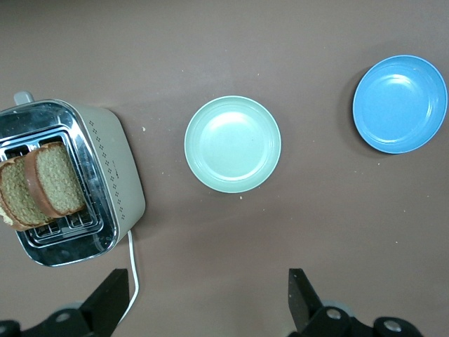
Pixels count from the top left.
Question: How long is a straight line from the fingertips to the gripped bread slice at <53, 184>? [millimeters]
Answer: Around 317 millimeters to the gripped bread slice at <53, 184>.

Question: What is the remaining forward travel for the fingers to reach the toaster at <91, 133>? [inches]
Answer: The toaster at <91, 133> is 10.2 inches ahead.

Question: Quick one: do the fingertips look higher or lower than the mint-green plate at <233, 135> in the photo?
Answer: The fingertips are lower in the photo.

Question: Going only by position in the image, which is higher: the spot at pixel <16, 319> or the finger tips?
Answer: In the image, the finger tips appear higher than the spot at pixel <16, 319>.

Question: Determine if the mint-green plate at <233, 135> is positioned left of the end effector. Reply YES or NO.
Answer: NO

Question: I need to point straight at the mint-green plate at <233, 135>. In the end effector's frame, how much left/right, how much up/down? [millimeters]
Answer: In gripper coordinates, pointing the fingers straight at the mint-green plate at <233, 135> calls for a shift of 23 millimeters to the right and 102 millimeters up.

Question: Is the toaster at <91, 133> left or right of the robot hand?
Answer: It's left for the toaster at <91, 133>.

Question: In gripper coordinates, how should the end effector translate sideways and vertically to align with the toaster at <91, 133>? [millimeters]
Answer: To center the toaster at <91, 133> on the tool axis, the gripper moves 197 millimeters to the left and 99 millimeters up.

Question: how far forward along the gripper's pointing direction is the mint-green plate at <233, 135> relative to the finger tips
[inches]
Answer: Looks like 16.5 inches.

